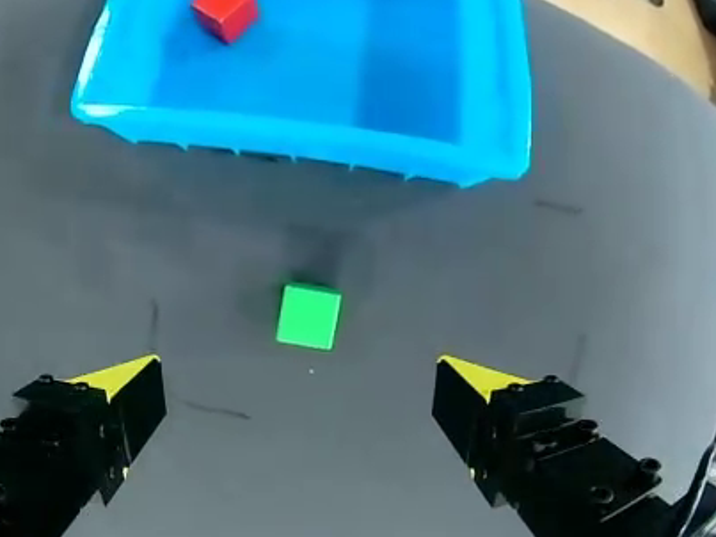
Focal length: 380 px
Input: Teleop here, how wide is the green cube near (310, 308) so I can set the jaws? No need to be exact. Tell me briefly.
Output: 3cm wide.
Input: Between the blue plastic box and the green cube near (310, 308), which is nearer the lens? Tell me briefly.
Output: The green cube sits closer.
Input: distance from camera to the red cube near (228, 4)? No need to be exact. Tell me briefly.
Output: Estimated at 20cm.
